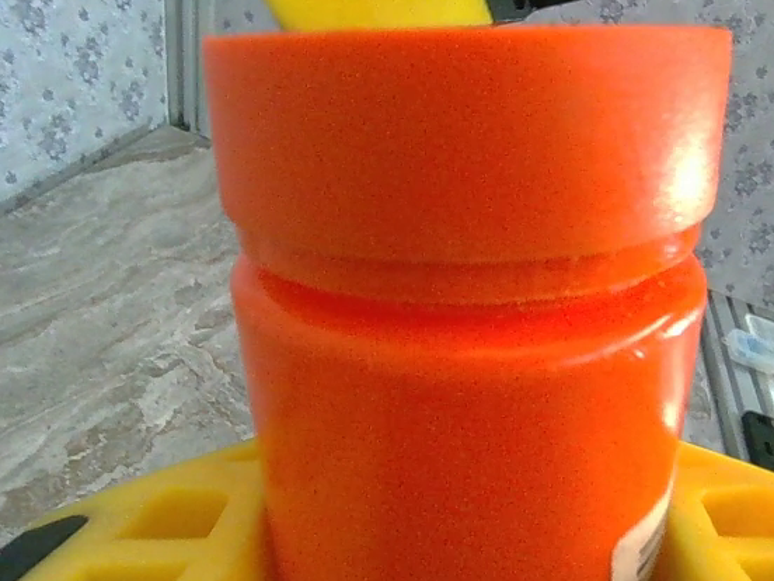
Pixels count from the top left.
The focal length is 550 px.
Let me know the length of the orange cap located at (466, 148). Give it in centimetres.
close to 4.5 centimetres
